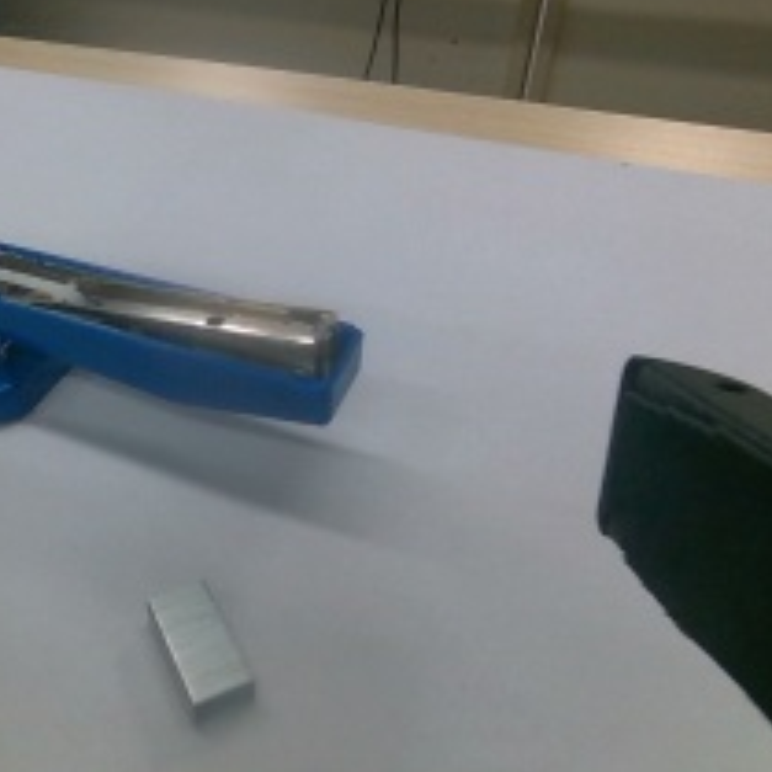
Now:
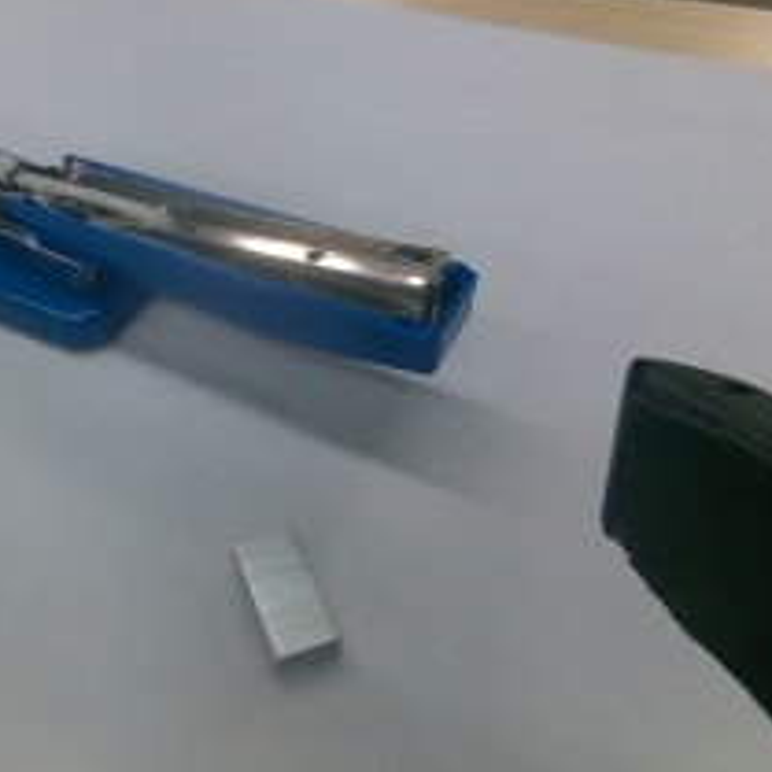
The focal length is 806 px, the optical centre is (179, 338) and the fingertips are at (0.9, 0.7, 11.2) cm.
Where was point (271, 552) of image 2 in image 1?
[184, 602]
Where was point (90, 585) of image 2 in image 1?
[5, 648]
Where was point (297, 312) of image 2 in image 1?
[200, 373]
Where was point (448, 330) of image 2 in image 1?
[340, 382]
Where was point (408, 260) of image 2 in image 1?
[299, 323]
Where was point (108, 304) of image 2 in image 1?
[22, 379]
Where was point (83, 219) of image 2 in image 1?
out of view
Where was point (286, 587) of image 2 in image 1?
[200, 635]
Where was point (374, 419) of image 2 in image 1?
[279, 476]
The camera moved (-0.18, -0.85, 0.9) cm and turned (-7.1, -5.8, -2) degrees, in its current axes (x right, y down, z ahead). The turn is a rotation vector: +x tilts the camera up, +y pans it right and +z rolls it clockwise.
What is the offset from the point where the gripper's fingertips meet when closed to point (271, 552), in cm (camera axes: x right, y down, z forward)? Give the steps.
Same point in image 1: (184, 602)
Lens distortion: small
Without the rotation = (184, 602) rotated by (7.1, 5.8, 2) degrees = (257, 498)
Parallax in y = 498 − 552 = -54 px
Pixels from centre = 498 − 338 = 160 px
Depth = (focal length × move down − pixels from centre × move ahead) ÷ parallax = (806 × (-0.85) − 160 × 0.9) ÷ (-54) = (-685.1 − 144) ÷ (-54) = -829.1 ÷ (-54) = 15.4 cm
Right of the camera = (x − centre x) × depth ÷ focal length = (271 − 179) × 15.4 ÷ 806 = 1.8 cm
Down from the camera = (y − centre y) × depth ÷ focal length = (552 − 338) × 15.4 ÷ 806 = 4.1 cm
Offset = (right, down, depth) − fingertips = (1.8, 4.1, 15.4) − (0.9, 0.7, 11.2) = (0.9, 3.4, 4.2) cm
Between the fingers? no
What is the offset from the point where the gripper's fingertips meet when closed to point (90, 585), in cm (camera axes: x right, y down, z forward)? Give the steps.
Same point in image 1: (5, 648)
Lens distortion: small
Without the rotation = (5, 648) rotated by (7.1, 5.8, 2) degrees = (85, 529)
Parallax in y = 529 − 585 = -56 px
Pixels from centre = 529 − 338 = 191 px
Depth = (focal length × move down − pixels from centre × move ahead) ÷ parallax = (806 × (-0.85) − 191 × 0.9) ÷ (-56) = (-685.1 − 171.9) ÷ (-56) = -857 ÷ (-56) = 15.3 cm
Right of the camera = (x − centre x) × depth ÷ focal length = (90 − 179) × 15.3 ÷ 806 = -1.7 cm
Down from the camera = (y − centre y) × depth ÷ focal length = (585 − 338) × 15.3 ÷ 806 = 4.7 cm
Offset = (right, down, depth) − fingertips = (-1.7, 4.7, 15.3) − (0.9, 0.7, 11.2) = (-2.6, 4.0, 4.1) cm
Between the fingers? no
